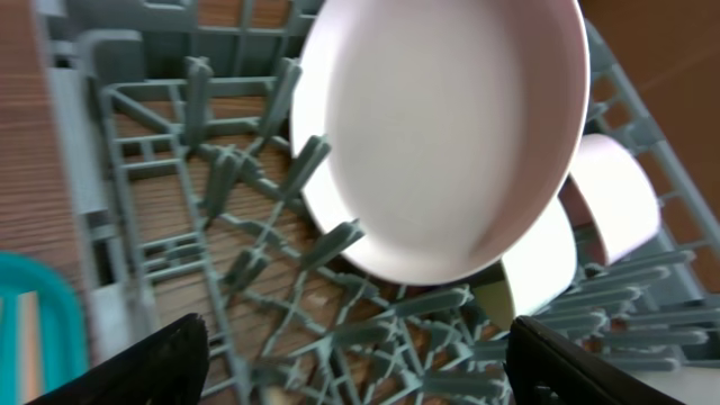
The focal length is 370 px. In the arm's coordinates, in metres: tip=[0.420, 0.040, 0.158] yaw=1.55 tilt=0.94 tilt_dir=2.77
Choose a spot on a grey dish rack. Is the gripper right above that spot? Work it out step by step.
Grey dish rack: at (147, 169)
Where the gripper would land: (250, 352)
Error right in the image ≈ -0.077 m
Error up in the image ≈ 0.104 m
Image right, in the arm's axes = (cos(yaw), sin(yaw)) = (cos(1.55), sin(1.55)) = (0.021, 1.000)
Image up, in the arm's axes = (-sin(yaw), cos(yaw)) = (-1.000, 0.021)
Move = error right · image right + error up · image up = -0.077 · (0.021, 1.000) + 0.104 · (-1.000, 0.021) = (-0.106, -0.075) m
New position = tip + move = (0.420, 0.040) + (-0.106, -0.075) = (0.314, -0.035) m
Length of the move = √((-0.106)² + (-0.075)²) = 0.130 m
Lined up (within 0.02 m)? 0.130 ≥ 0.02, so no
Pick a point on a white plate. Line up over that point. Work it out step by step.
White plate: at (451, 134)
Where the gripper would land: (250, 352)
Error right in the image ≈ 0.071 m
Error up in the image ≈ 0.105 m
Image right, in the arm's axes = (cos(yaw), sin(yaw)) = (cos(1.55), sin(1.55)) = (0.021, 1.000)
Image up, in the arm's axes = (-sin(yaw), cos(yaw)) = (-1.000, 0.021)
Move = error right · image right + error up · image up = 0.071 · (0.021, 1.000) + 0.105 · (-1.000, 0.021) = (-0.104, 0.073) m
New position = tip + move = (0.420, 0.040) + (-0.104, 0.073) = (0.316, 0.113) m
Length of the move = √((-0.104)² + 0.073²) = 0.127 m
Lined up before moving (within 0.02 m)? 0.127 ≥ 0.02, so no
